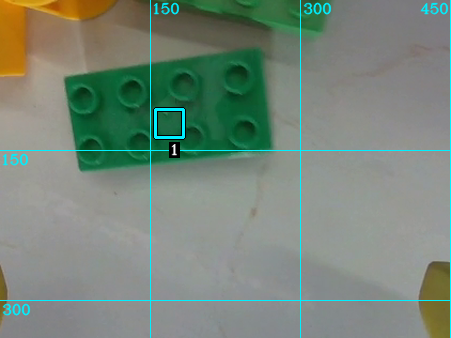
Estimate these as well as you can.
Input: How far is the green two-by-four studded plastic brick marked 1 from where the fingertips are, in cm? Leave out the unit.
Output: 5.1
